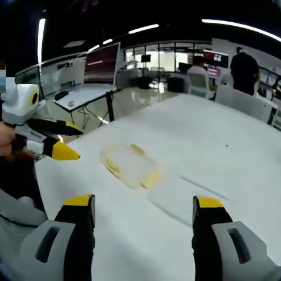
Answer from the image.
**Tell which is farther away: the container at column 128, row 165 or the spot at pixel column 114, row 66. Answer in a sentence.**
Between the container at column 128, row 165 and the spot at pixel column 114, row 66, the object deeper in the scene is the spot at pixel column 114, row 66.

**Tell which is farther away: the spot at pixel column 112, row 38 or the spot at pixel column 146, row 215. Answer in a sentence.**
Between the spot at pixel column 112, row 38 and the spot at pixel column 146, row 215, the object deeper in the scene is the spot at pixel column 112, row 38.

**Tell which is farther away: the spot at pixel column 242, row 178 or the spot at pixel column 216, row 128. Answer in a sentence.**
Between the spot at pixel column 242, row 178 and the spot at pixel column 216, row 128, the object deeper in the scene is the spot at pixel column 216, row 128.

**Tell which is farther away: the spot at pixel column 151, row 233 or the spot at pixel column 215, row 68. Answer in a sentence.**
Between the spot at pixel column 151, row 233 and the spot at pixel column 215, row 68, the object deeper in the scene is the spot at pixel column 215, row 68.

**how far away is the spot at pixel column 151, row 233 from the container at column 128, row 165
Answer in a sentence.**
The 3D distance between the container at column 128, row 165 and the spot at pixel column 151, row 233 comes to 19.7 cm.

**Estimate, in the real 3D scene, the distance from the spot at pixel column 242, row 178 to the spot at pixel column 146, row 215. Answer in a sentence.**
The distance of the spot at pixel column 242, row 178 from the spot at pixel column 146, row 215 is about 29.8 cm.

